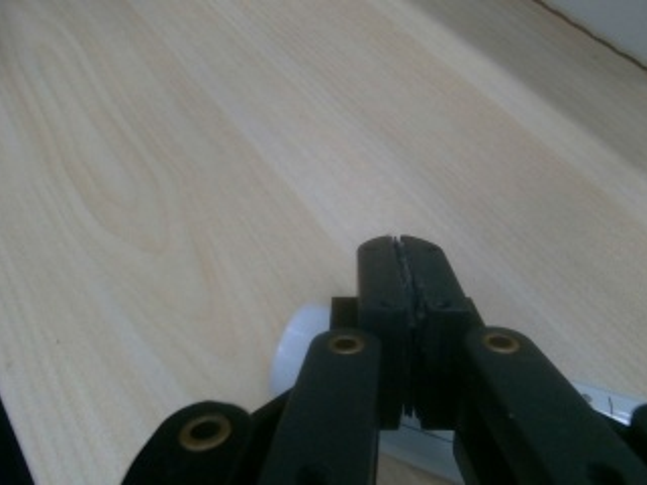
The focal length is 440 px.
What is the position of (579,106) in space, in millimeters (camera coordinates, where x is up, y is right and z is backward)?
(51, 95, -156)

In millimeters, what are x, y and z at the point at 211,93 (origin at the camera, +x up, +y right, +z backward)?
(60, -45, -180)

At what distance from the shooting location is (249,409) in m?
0.126

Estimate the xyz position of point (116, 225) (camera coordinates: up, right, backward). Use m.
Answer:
(0.006, -0.072, -0.160)

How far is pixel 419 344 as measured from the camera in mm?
78

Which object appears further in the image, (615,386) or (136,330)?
(136,330)

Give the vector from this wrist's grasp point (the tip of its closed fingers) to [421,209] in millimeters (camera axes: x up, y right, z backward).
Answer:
(18, 16, -35)

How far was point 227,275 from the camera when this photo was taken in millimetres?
146

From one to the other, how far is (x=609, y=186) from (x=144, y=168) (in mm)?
165

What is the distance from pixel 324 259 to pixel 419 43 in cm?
10.1

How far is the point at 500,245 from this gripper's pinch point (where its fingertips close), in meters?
0.048

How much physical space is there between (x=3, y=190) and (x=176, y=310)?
90mm

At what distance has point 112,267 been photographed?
0.153 metres

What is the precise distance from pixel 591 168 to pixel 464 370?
0.112 m

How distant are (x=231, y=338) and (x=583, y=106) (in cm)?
14.9

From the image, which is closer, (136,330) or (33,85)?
(136,330)

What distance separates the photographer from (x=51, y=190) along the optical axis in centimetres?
17.0

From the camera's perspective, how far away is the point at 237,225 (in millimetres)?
153

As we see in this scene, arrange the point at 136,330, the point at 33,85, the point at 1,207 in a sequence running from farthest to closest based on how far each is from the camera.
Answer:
the point at 33,85
the point at 1,207
the point at 136,330

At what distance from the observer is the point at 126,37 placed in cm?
20.1

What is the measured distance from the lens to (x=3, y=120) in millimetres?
189

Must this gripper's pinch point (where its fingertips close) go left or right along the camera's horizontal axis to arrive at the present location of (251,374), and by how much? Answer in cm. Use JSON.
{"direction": "left", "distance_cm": 3.8}

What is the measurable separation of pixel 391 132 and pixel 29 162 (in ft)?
0.460

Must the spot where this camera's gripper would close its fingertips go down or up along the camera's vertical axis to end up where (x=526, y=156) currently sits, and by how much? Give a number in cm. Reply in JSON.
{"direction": "up", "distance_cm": 3.7}

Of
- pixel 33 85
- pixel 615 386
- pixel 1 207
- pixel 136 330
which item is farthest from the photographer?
pixel 33 85

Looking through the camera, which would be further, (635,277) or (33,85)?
(33,85)

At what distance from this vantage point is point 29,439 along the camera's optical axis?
0.134m
